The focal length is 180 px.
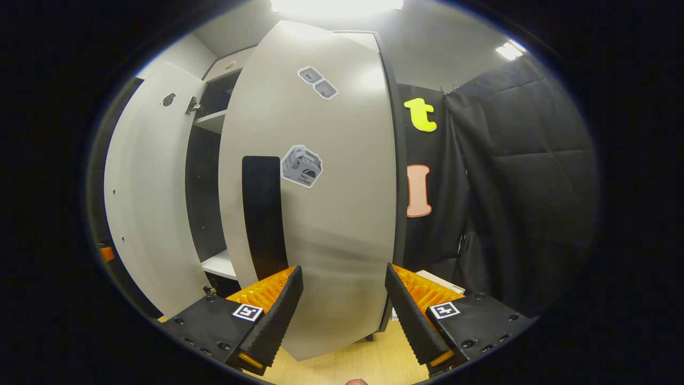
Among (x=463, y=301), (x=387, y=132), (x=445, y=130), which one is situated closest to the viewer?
(x=463, y=301)

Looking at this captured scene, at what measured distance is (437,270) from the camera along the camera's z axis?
92.2cm

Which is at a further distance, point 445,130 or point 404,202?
point 445,130

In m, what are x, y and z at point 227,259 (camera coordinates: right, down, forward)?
(-0.352, 0.218, 0.399)

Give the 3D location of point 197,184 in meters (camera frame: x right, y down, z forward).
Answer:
(-0.418, -0.039, 0.357)

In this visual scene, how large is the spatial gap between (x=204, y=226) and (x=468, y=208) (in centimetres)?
130.3

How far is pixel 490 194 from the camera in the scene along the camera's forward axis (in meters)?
0.667

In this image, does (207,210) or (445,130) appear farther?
(445,130)

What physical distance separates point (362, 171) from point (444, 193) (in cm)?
90.9

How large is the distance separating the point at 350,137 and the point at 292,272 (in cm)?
24.0

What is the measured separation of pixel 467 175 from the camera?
862 mm

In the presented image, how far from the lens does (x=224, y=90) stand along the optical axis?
364 millimetres

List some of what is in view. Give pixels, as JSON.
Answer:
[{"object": "black handle strip", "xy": [263, 214]}]

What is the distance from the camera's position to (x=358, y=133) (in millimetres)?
271

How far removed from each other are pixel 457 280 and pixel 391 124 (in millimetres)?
1162

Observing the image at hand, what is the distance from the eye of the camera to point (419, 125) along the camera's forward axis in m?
0.953

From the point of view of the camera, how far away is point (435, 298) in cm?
7.9

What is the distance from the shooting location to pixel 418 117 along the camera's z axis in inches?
37.58
